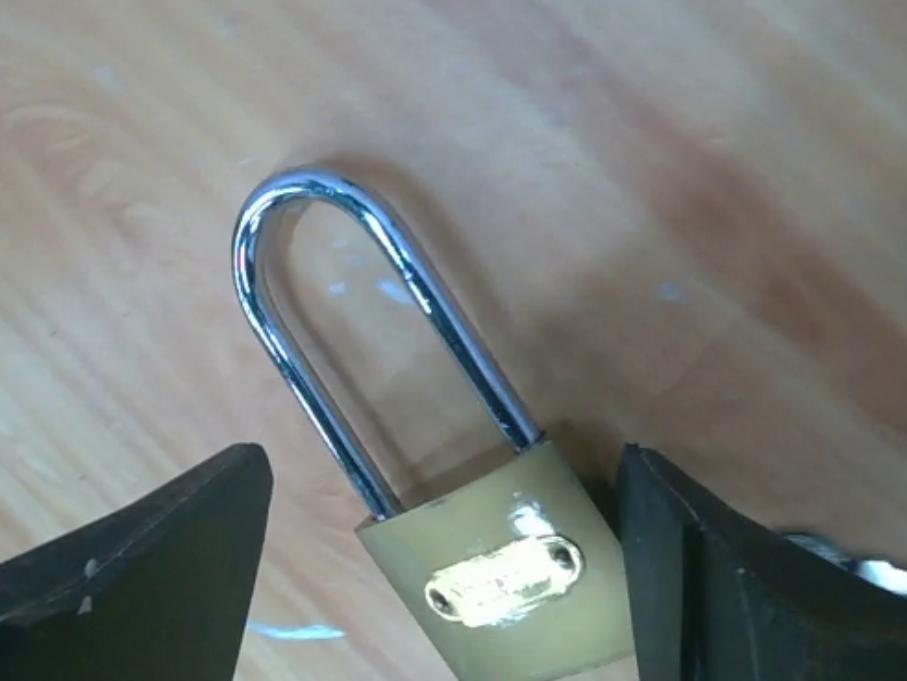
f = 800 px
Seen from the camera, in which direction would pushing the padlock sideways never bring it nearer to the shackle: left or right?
right
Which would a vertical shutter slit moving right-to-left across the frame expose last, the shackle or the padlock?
the shackle
